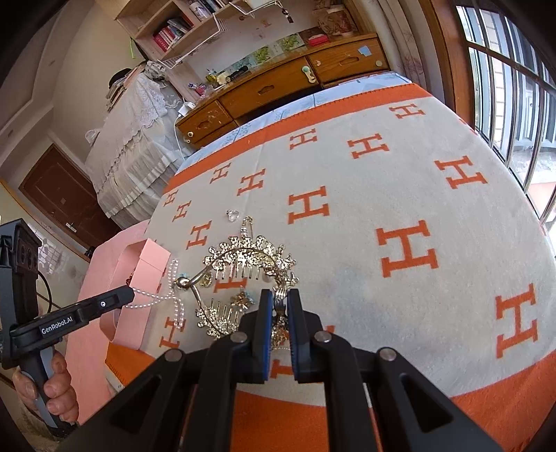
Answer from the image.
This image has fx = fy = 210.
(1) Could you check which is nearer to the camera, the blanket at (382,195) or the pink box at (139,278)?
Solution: The blanket.
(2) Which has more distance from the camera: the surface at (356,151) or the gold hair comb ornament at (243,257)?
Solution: The surface at (356,151).
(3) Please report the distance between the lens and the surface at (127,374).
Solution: 8.9 in.
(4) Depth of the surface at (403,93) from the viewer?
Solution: 10.1 in.
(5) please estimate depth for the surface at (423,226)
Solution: 5.8 in.
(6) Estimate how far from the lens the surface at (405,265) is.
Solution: 5.5 in.
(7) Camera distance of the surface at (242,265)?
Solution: 5.2 in.
